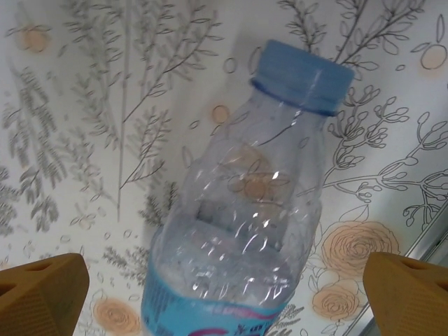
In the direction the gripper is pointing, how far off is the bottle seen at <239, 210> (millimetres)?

34 millimetres.

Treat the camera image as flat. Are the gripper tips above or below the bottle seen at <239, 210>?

Below.

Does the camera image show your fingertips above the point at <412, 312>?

Yes.

